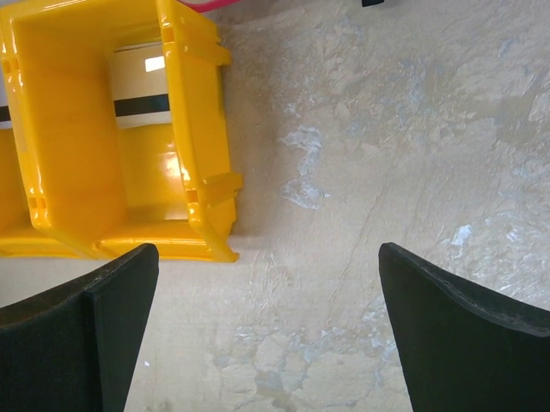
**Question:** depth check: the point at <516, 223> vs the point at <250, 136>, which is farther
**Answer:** The point at <250, 136>

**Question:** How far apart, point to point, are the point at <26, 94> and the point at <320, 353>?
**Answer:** Roughly 0.275 metres

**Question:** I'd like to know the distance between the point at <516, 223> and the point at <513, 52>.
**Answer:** Roughly 0.104 metres

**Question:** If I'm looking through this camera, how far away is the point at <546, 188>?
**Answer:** Roughly 0.228 metres

